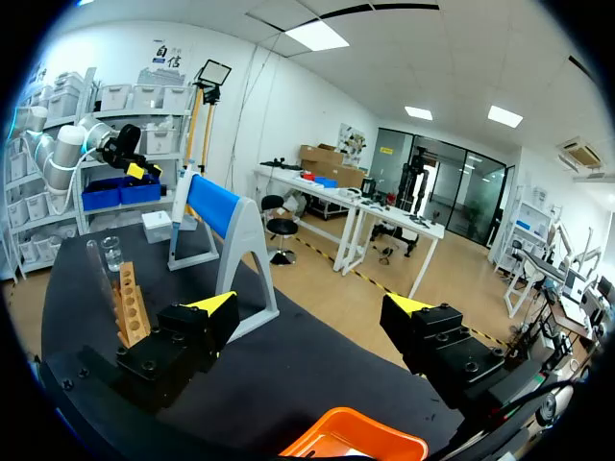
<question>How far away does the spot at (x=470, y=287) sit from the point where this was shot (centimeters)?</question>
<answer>201.0</answer>
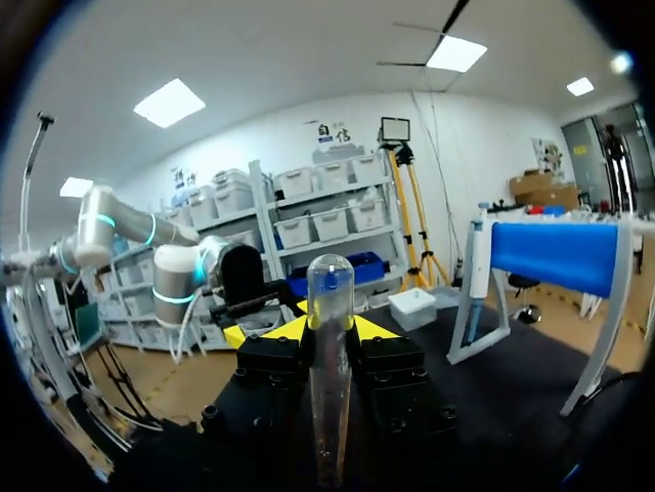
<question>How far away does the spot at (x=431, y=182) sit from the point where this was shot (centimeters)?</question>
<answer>232.7</answer>
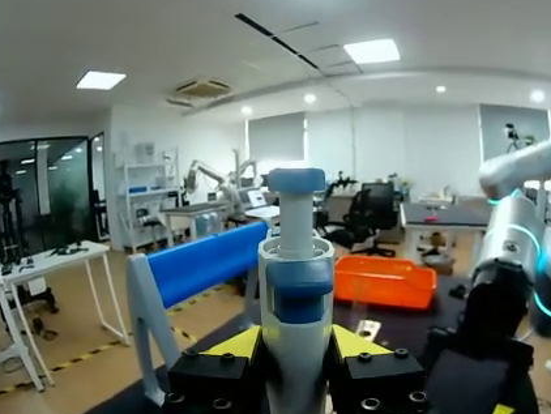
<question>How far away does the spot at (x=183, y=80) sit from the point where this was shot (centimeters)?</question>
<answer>366.1</answer>
